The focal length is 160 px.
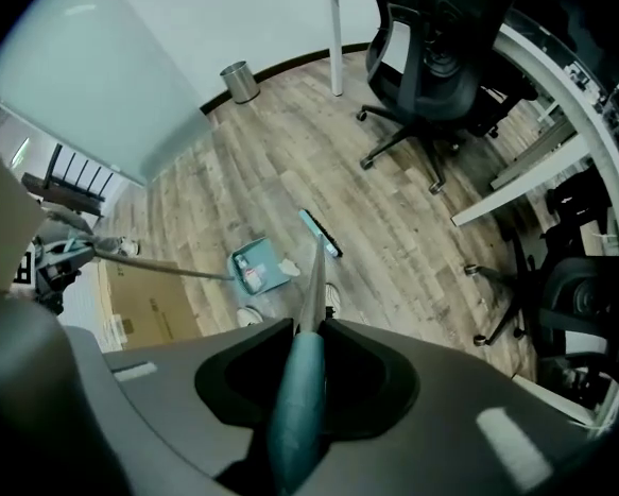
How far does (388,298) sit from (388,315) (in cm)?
7.7

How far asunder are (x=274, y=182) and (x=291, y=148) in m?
0.242

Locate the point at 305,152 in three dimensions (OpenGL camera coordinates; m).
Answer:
(-0.024, 0.538, -0.811)

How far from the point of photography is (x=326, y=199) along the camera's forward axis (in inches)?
29.63

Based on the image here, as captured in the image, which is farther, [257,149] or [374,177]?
[257,149]

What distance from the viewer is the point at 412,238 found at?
66.8 cm

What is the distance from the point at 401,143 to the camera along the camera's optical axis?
29.22 inches

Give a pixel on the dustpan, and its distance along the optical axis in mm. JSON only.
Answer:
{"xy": [262, 267], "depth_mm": 739}

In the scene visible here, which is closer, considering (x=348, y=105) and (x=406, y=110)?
(x=406, y=110)

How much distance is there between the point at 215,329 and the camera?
2.430 ft

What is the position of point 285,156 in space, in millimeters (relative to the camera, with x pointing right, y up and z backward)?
(-140, 521, -825)

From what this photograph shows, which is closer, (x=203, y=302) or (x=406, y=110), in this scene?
(x=406, y=110)

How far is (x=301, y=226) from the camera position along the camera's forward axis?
75.0cm

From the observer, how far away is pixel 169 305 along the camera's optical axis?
0.641 m

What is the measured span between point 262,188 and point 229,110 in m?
0.931

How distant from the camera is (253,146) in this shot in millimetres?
874

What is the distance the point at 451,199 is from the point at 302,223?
2.670 feet

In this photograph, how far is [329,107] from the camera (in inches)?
33.32
